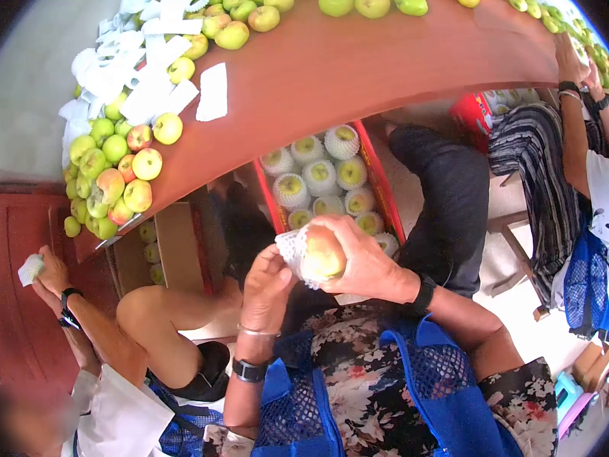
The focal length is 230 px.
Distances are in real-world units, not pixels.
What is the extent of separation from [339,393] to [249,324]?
5.55 inches

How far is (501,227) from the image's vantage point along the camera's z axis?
596 millimetres

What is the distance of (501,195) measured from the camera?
58.7 cm

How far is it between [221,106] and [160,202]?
9.02 inches

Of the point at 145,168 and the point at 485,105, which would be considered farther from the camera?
the point at 485,105

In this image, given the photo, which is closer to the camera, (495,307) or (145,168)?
(145,168)

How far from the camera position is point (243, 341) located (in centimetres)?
27.8

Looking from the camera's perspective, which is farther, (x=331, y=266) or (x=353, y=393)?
(x=331, y=266)

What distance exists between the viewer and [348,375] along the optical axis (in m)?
0.22

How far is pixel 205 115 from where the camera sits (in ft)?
1.16

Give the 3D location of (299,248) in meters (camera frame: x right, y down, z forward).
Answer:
(-0.007, 0.026, 0.305)

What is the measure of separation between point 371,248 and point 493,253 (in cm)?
67.1

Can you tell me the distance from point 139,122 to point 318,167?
42.5cm

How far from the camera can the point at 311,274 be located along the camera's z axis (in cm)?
30.3

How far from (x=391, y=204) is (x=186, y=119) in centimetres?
47.2

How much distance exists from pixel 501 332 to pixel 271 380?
0.33 metres

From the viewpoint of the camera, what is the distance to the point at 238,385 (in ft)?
0.92

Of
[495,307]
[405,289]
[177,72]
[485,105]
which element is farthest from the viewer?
[495,307]

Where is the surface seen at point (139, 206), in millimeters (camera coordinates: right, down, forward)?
(-314, -46, 363)

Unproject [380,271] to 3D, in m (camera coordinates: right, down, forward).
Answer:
(0.092, 0.051, 0.271)

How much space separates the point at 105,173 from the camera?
0.32m

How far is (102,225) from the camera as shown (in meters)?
0.38

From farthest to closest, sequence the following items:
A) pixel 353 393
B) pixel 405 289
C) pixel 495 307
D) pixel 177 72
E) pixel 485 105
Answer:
pixel 495 307 → pixel 485 105 → pixel 177 72 → pixel 405 289 → pixel 353 393
